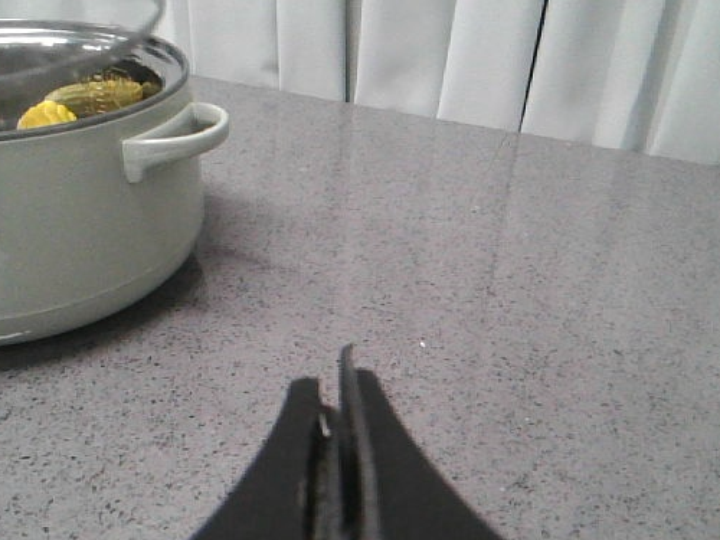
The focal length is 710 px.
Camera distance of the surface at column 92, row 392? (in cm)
38.0 cm

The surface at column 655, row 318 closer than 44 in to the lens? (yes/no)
yes

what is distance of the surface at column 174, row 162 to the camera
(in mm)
406 mm

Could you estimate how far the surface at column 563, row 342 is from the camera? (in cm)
45.4 cm

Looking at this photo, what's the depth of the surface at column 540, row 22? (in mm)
718 mm

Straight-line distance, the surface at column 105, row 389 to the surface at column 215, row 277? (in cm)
12.4 cm

